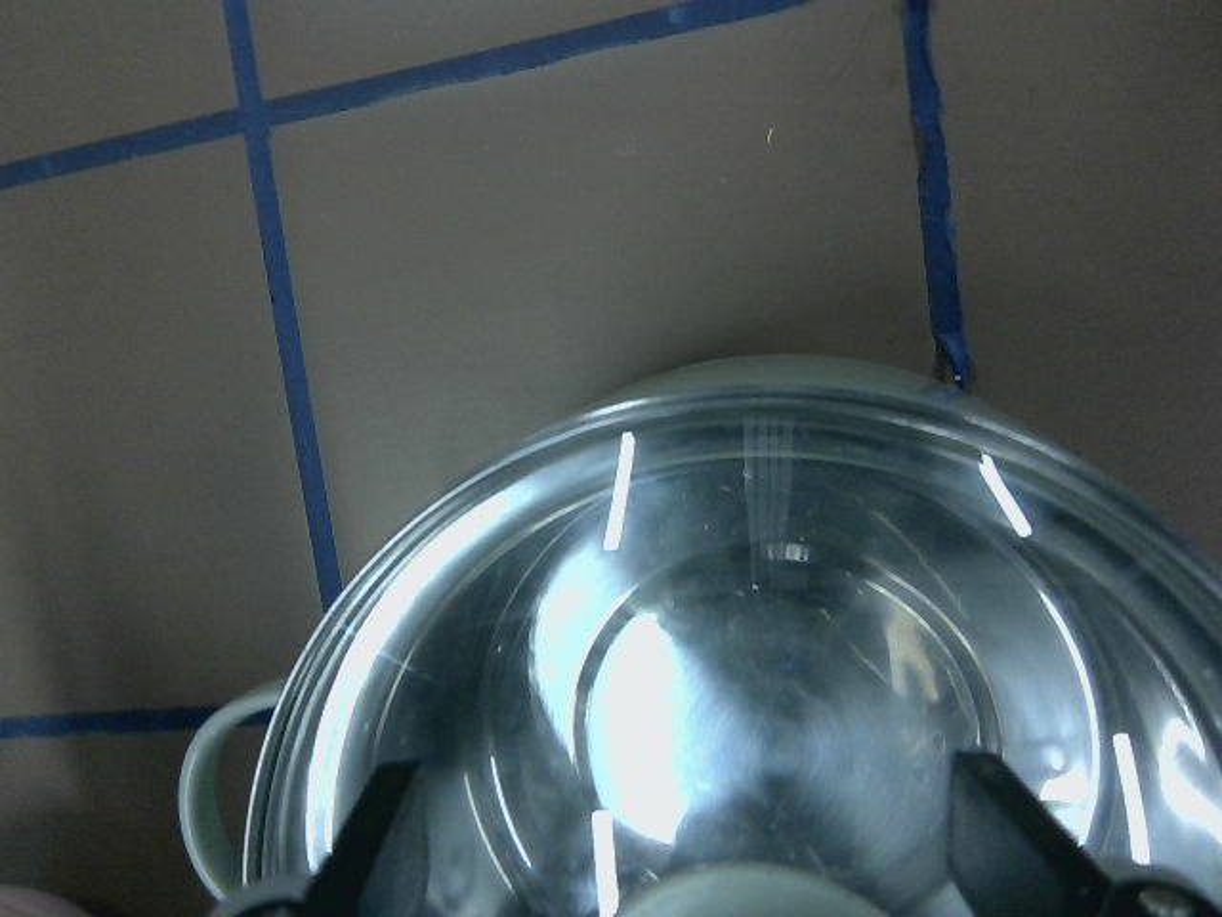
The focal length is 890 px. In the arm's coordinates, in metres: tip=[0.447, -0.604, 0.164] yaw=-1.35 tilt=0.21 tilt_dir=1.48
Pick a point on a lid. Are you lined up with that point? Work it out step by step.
Lid: pixel (711, 629)
Going straight down, the gripper lands at: (734, 618)
Error right in the picture ≈ -0.007 m
Error up in the picture ≈ -0.004 m
Picture right, in the arm's axes = (cos(yaw), sin(yaw)) = (cos(-1.35), sin(-1.35)) = (0.219, -0.976)
Picture up, in the arm's axes = (-sin(yaw), cos(yaw)) = (0.976, 0.219)
Move = error right × picture right + error up × picture up = -0.007 × (0.219, -0.976) + (-0.004) × (0.976, 0.219) = (-0.005, 0.006) m
Goal = tip + move = (0.447, -0.604) + (-0.005, 0.006) = (0.442, -0.598) m
Distance to move = √((-0.005)² + 0.006²) = 0.008 m
Lined up (within 0.02 m)? 0.008 < 0.02, so yes
